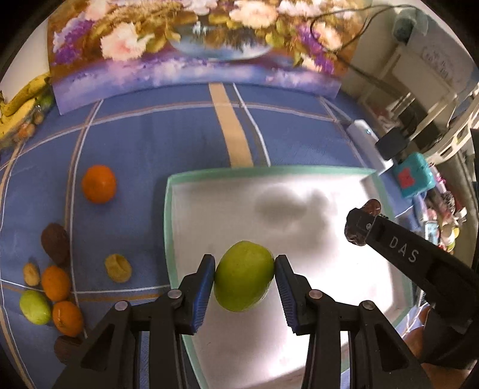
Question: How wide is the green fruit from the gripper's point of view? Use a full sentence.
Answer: The breadth of the green fruit is about 36 mm.

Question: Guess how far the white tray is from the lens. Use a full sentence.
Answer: The depth of the white tray is 163 mm.

